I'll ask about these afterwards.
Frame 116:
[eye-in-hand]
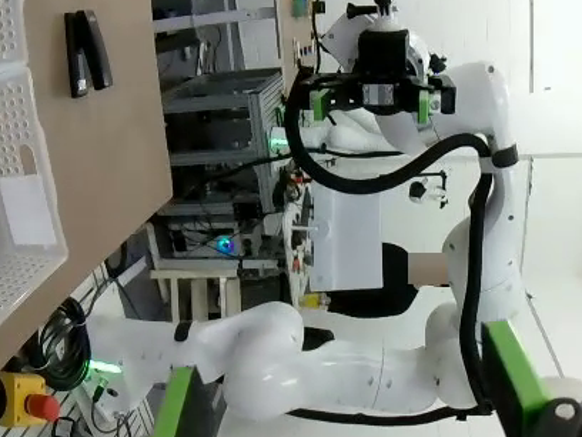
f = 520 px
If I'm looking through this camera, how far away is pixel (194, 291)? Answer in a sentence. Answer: In camera coordinates, pixel (194, 291) has a depth of 3.06 m.
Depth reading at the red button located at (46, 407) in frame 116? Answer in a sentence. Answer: In camera coordinates, the red button located at (46, 407) in frame 116 has a depth of 0.63 m.
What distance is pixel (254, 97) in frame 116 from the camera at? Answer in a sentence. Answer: Along the camera's viewing axis, pixel (254, 97) in frame 116 is 2.37 m out.
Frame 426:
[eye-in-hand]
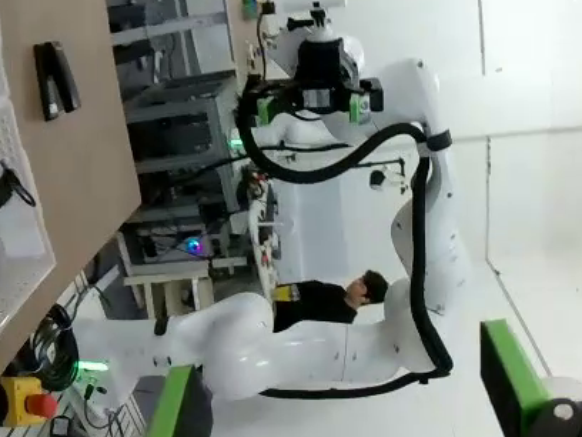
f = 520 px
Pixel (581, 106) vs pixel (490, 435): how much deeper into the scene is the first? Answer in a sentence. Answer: Subtracting the depth of pixel (490, 435) from that of pixel (581, 106) gives 0.91 m.
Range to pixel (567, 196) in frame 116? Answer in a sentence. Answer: The camera depth at pixel (567, 196) in frame 116 is 4.00 m.
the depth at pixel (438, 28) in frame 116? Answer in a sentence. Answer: The distance between the camera and pixel (438, 28) in frame 116 comes out to 3.59 m.
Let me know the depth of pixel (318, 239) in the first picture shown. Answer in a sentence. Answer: The depth of pixel (318, 239) in the first picture shown is 2.75 m.
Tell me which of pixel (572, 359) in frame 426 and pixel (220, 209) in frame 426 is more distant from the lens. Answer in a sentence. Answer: Between pixel (572, 359) in frame 426 and pixel (220, 209) in frame 426, the one lying at greater depth is pixel (572, 359) in frame 426.
